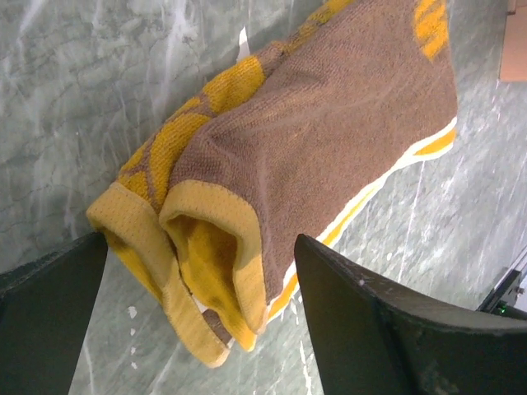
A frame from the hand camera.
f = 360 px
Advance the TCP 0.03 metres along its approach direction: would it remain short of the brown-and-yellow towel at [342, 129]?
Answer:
yes
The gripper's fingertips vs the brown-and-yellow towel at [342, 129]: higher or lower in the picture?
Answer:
In the picture, the gripper's fingertips appear lower than the brown-and-yellow towel at [342, 129].
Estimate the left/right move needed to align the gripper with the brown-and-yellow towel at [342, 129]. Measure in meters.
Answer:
Roughly 0.080 metres right for the brown-and-yellow towel at [342, 129].
